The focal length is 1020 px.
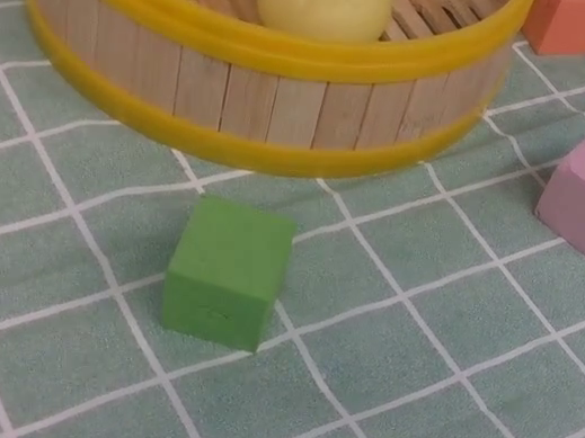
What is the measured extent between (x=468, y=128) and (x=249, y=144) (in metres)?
0.106

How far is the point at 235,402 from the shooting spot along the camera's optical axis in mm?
338

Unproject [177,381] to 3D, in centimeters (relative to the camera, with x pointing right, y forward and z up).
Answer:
(-3.7, 33.9, -5.3)

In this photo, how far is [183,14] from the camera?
36.6 centimetres

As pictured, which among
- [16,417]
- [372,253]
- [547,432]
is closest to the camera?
[16,417]

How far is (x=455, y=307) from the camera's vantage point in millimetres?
383

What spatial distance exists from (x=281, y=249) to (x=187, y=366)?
0.050 m

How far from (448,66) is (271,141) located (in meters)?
0.075

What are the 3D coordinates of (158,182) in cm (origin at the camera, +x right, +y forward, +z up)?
(-5.0, 39.5, 1.4)

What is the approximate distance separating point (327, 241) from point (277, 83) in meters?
0.063

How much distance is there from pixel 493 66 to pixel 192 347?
0.179 m

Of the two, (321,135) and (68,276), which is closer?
(68,276)

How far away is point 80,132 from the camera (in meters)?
0.403

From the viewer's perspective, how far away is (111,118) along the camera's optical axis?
41.2 cm

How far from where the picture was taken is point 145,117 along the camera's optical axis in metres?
0.404

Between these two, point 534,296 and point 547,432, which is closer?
point 547,432

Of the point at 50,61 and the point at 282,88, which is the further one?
the point at 50,61

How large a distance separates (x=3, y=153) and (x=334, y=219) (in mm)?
123

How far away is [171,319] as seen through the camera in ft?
1.140

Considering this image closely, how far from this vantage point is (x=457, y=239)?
1.339 ft

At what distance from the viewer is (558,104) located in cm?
48.9

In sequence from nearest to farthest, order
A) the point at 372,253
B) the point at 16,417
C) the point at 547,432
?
the point at 16,417 → the point at 547,432 → the point at 372,253

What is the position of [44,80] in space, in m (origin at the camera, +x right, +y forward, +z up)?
(-0.097, 0.418, 0.055)
